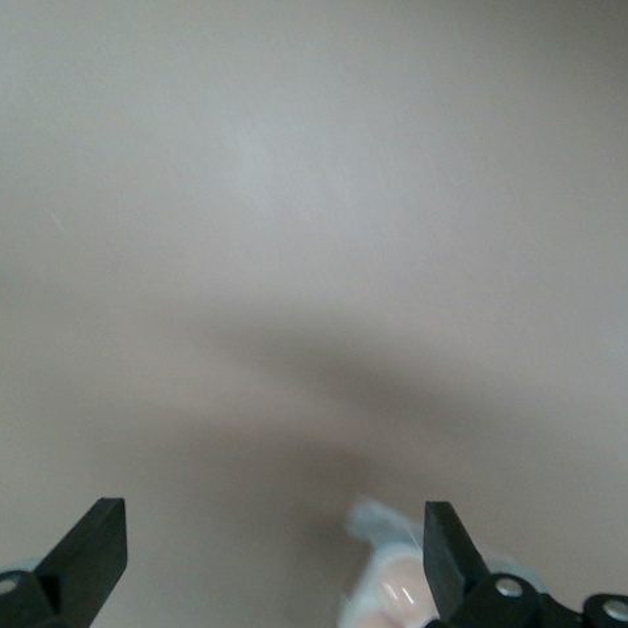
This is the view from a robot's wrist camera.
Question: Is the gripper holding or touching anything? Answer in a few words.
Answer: Nothing clearly held between the jaws

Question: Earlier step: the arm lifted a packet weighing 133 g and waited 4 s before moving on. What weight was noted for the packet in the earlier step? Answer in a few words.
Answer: 133 g

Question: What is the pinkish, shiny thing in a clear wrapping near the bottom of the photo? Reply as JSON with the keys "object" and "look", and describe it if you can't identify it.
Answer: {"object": "unclear", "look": "pale pink, rounded and glossy, in clear or whitish plastic"}

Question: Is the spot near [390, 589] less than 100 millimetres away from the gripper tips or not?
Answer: Nope.

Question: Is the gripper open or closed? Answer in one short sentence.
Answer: The gripper is open.

